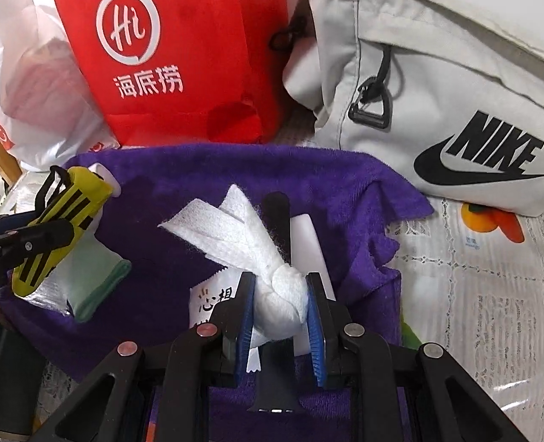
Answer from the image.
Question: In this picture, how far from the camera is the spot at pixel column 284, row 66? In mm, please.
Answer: 230 mm.

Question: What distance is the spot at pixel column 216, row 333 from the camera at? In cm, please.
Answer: 7.3 cm.

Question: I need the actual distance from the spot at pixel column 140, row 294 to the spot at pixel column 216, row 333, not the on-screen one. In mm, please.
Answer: 139 mm.

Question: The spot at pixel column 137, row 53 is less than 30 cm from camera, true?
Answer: Yes.

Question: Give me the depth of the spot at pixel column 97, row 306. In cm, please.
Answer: 17.1 cm.

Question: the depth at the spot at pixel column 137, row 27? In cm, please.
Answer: 15.9 cm.

